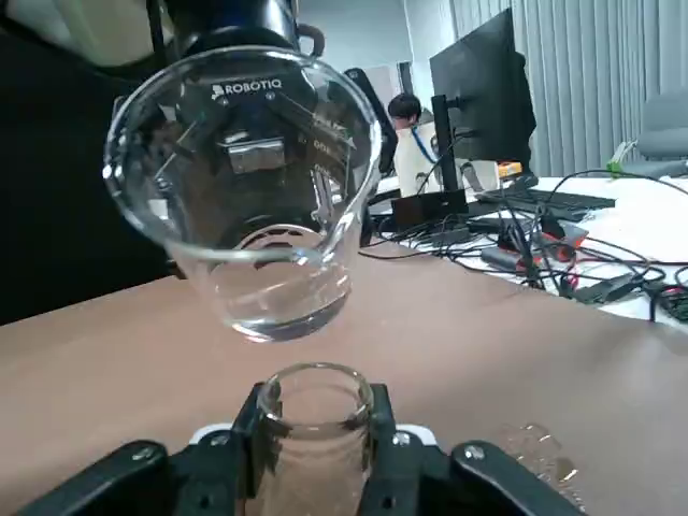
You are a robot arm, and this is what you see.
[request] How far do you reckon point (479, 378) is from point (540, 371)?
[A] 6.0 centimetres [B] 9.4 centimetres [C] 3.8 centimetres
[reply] [A] 6.0 centimetres
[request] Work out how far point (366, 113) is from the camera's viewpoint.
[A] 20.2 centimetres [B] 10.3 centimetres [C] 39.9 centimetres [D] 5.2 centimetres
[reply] [A] 20.2 centimetres
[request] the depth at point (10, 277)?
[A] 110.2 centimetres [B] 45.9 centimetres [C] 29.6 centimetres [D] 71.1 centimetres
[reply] [A] 110.2 centimetres
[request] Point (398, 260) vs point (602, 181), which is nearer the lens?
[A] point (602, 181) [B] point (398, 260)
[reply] [B] point (398, 260)
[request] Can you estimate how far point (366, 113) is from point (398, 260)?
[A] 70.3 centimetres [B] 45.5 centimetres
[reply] [A] 70.3 centimetres
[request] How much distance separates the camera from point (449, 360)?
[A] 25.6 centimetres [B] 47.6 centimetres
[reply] [B] 47.6 centimetres
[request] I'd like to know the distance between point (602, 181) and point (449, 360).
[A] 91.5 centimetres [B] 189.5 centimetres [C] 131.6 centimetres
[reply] [A] 91.5 centimetres
